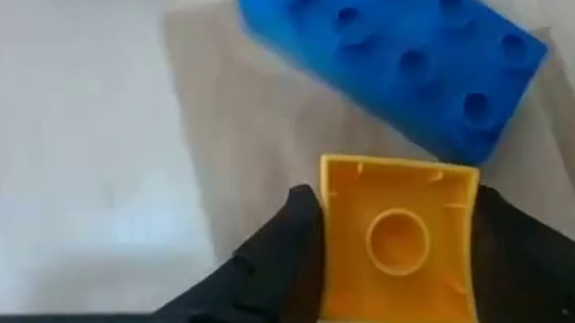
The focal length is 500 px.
**Question:** For this image, determine the depth of point (420, 258). [m]
**Answer:** 0.10

**Question:** how far away is point (254, 2) from the camera in this shot
[m]
**Answer:** 0.11

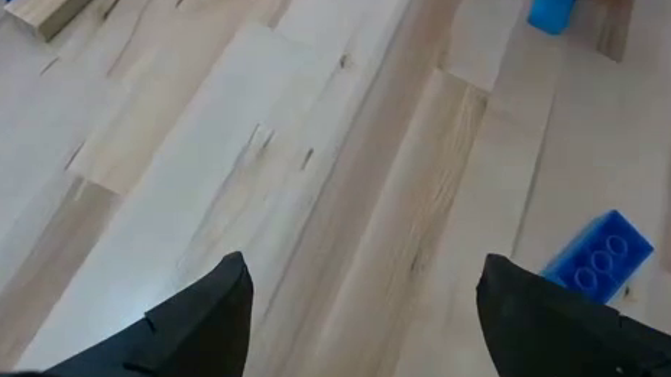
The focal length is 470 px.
**Question:** For this image, determine the depth of point (308, 150). [m]
**Answer:** 0.29

**Question:** how far away is point (158, 15) from the camera in this shot
[m]
**Answer:** 0.31

